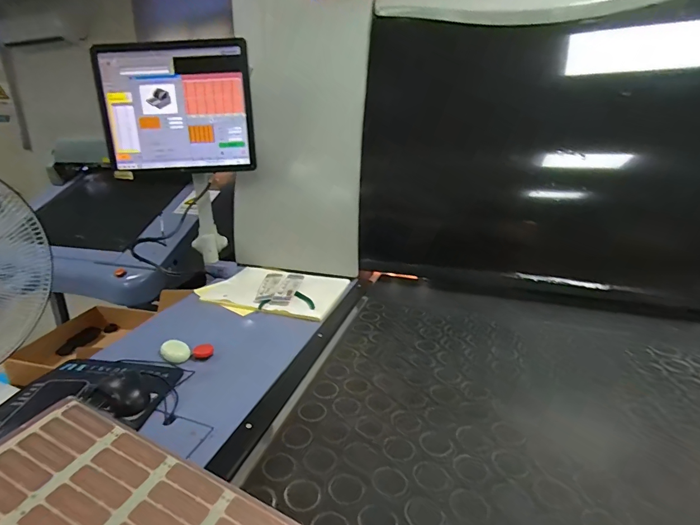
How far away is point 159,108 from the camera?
40.57 inches

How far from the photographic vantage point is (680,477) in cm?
51.6

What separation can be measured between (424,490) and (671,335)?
2.228 feet

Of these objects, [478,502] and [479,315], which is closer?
[478,502]

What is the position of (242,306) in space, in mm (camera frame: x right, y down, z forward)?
(-266, 108, 974)

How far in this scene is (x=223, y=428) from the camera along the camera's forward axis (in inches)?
22.45

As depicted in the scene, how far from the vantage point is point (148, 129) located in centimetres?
100.5

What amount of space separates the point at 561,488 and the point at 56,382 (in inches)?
29.22

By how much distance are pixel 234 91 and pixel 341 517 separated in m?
0.942

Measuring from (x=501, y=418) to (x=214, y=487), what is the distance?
1.371 ft

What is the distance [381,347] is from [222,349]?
325 millimetres

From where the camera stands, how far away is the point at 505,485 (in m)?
0.503

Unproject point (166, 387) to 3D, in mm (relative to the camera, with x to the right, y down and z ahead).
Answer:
(-304, 205, 643)

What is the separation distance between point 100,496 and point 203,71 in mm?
974

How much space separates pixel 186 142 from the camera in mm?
1041

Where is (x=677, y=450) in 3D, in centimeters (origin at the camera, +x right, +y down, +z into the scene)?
(40.5, 23.5, 55.8)

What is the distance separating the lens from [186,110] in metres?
1.003

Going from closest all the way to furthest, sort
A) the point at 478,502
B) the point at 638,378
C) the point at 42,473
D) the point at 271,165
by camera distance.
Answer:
1. the point at 42,473
2. the point at 478,502
3. the point at 638,378
4. the point at 271,165

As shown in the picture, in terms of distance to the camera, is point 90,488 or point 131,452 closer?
point 90,488

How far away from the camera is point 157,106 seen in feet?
3.374

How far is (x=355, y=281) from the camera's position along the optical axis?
114.0cm

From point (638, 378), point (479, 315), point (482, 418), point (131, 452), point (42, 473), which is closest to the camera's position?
point (42, 473)

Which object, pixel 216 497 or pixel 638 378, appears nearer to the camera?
pixel 216 497
